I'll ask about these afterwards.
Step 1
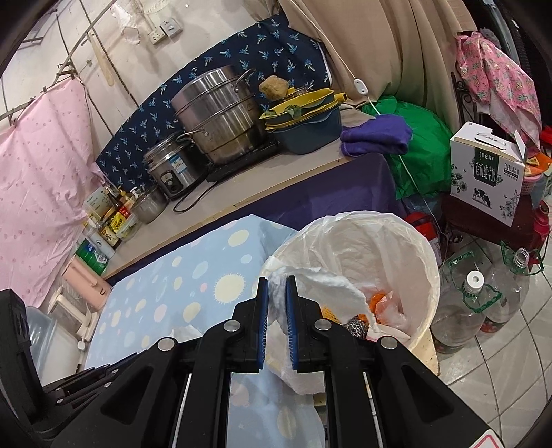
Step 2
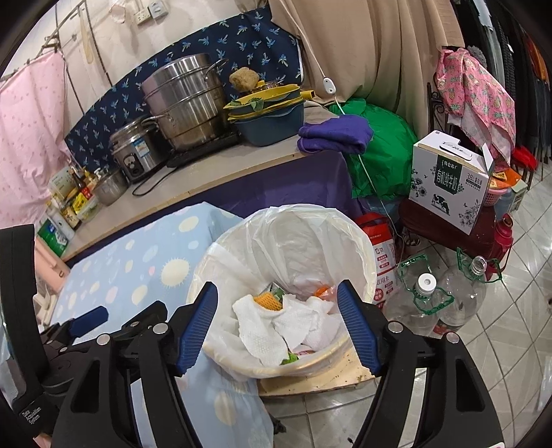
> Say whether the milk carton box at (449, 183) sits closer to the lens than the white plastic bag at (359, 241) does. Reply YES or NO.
NO
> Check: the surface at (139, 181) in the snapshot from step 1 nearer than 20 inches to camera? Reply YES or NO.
NO
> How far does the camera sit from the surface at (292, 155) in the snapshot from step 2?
19.1 inches
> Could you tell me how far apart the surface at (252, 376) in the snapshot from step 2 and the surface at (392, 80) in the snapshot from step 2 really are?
43.5 inches
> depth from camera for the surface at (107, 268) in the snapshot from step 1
30.5 inches
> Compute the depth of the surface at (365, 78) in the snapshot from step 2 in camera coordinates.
26.5 inches
